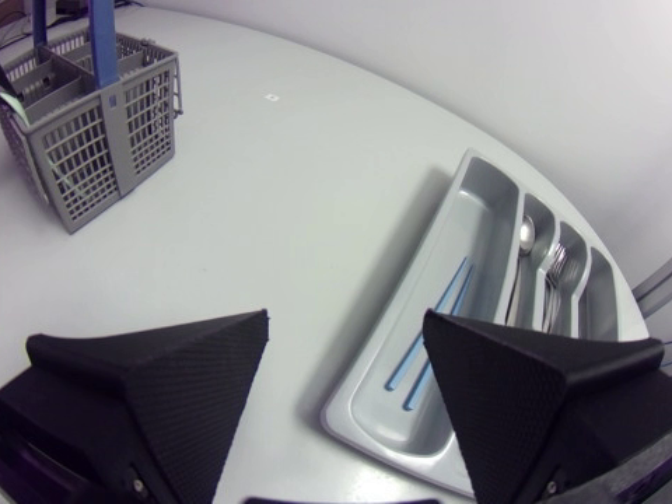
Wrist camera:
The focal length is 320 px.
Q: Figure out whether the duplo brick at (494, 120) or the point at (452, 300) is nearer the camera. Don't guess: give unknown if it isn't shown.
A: unknown
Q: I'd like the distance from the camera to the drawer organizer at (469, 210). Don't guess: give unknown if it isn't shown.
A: 38.1 centimetres
